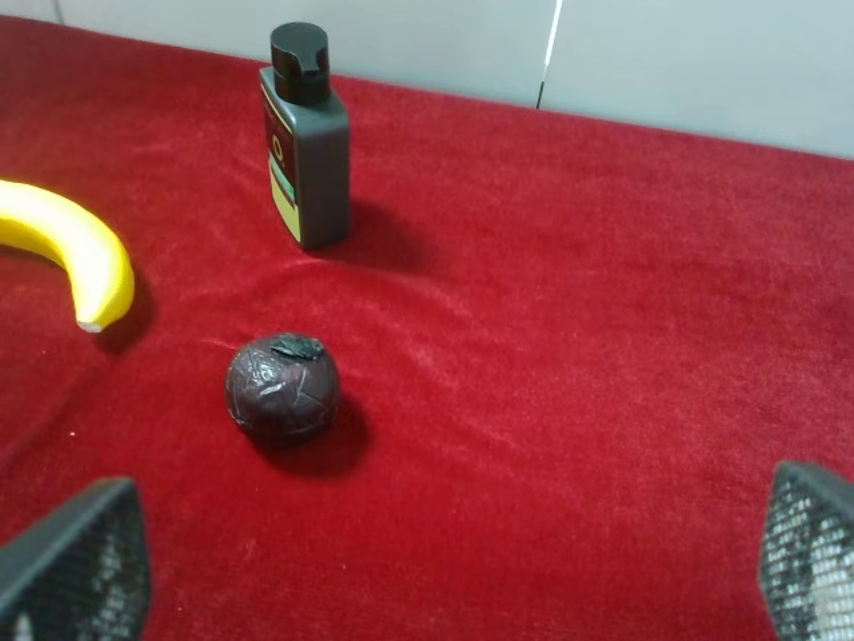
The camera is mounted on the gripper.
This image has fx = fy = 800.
[request] With the camera's rightward direction counted as positive, is the sideways correction the gripper needs to line up with the dark ball positive or negative?
A. negative
B. positive
[reply] A
[request] Rotating the picture 90 degrees counterclockwise, which would sit farther right, the banana or the dark ball?
A. the dark ball
B. the banana
[reply] A
[request] Is 'go left' good advice for getting the gripper to the banana, judging by the camera view?
A. yes
B. no
[reply] A
[request] In a left-right flipped copy of this image, is the gripper to the left or right of the banana?
A. right
B. left
[reply] B
[request] With y measured upward from the image's bottom edge, which of the dark ball or the banana comes first when sorting by y descending?
A. the dark ball
B. the banana
[reply] B
[request] Measuring x from the photo's centre, increasing to the right, is the dark ball's horizontal error positive or negative?
A. negative
B. positive
[reply] A
